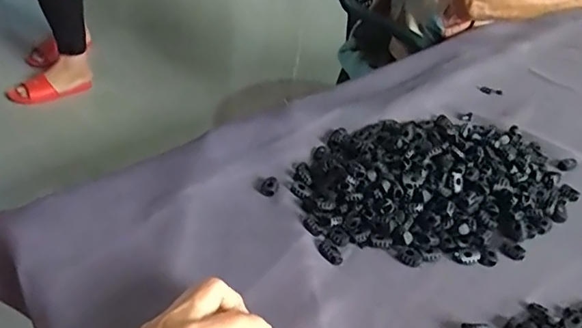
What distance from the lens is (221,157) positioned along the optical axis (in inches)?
22.32

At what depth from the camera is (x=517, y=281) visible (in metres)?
0.488

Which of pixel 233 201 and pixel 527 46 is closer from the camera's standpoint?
pixel 233 201

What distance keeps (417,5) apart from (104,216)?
76.5 cm

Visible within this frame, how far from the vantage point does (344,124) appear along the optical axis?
66.4cm

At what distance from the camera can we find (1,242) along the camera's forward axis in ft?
1.606

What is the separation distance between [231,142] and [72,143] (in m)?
1.293

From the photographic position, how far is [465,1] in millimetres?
884

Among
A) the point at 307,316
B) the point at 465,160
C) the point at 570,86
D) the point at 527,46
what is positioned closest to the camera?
the point at 307,316

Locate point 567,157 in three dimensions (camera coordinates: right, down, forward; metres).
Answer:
(0.352, -0.008, 0.664)

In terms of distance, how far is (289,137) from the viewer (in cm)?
61.7

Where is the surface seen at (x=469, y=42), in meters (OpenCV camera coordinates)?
(0.323, -0.220, 0.944)

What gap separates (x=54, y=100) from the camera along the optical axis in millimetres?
1726

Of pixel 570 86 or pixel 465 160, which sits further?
pixel 570 86

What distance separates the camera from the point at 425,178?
1.826 feet

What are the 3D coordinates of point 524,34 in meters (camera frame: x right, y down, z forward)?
(0.447, -0.248, 1.001)

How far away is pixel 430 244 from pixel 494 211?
9.1 cm

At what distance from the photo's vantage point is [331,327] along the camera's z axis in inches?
16.71

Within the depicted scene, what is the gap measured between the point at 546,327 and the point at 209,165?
1.145 ft

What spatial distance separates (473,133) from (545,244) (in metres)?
0.169

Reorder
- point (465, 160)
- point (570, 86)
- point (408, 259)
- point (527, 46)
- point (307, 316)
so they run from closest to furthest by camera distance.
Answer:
point (307, 316)
point (408, 259)
point (465, 160)
point (570, 86)
point (527, 46)

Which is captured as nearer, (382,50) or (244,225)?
(244,225)

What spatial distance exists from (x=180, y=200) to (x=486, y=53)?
624 mm
